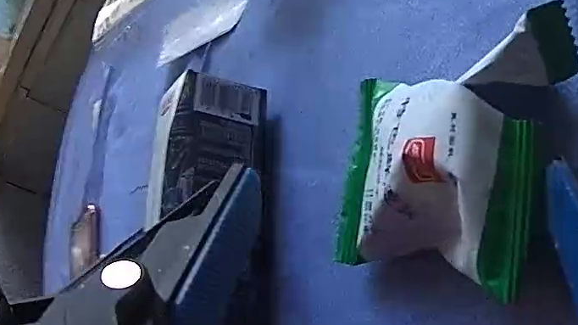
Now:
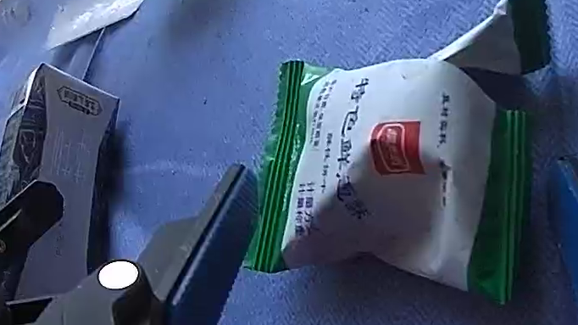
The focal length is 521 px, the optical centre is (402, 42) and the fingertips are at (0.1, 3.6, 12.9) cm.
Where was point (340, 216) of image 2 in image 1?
[393, 218]
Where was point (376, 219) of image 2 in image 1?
[423, 220]
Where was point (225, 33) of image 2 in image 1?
[315, 47]
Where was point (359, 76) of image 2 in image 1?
[406, 95]
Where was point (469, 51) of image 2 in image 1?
[494, 67]
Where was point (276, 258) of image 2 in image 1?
[355, 253]
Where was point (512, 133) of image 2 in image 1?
[520, 145]
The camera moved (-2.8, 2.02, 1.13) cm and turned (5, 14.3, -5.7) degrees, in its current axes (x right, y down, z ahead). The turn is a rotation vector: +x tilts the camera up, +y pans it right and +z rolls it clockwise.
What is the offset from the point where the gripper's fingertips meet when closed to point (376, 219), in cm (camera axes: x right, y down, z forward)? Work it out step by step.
Match in image 1: (423, 220)
Lens distortion: small
Corrected for the turn = (423, 220) rotated by (-5, -14.3, 5.7) degrees = (268, 273)
Disparity in x = 268 - 376 = -108 px
Pixels from centre = 268 - 402 = -134 px
Depth = (focal length * move right - pixels from centre * move ahead) / disparity = (521 * (-2.8) - (-134) * 1.13) / (-108) = (-1458.8 - (-151.42)) / (-108) = -1307.38 / (-108) = 12.1 cm
Right of the camera: about -0.6 cm
Down from the camera: about 4.3 cm
Offset = (right, down, depth) - fingertips = (-0.6, 4.3, 12.1) - (0.1, 3.6, 12.9) = (-0.7, 0.7, -0.8) cm
Between the fingers? yes
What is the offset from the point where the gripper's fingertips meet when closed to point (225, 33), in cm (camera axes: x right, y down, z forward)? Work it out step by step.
Match in image 1: (315, 47)
Lens distortion: too large to triangulate
Estimated depth: about 23.6 cm
Right of the camera: about -8.4 cm
Down from the camera: about -0.4 cm
Offset = (right, down, depth) - fingertips = (-8.4, -0.4, 23.6) - (0.1, 3.6, 12.9) = (-8.5, -4.0, 10.7) cm
Between the fingers? no
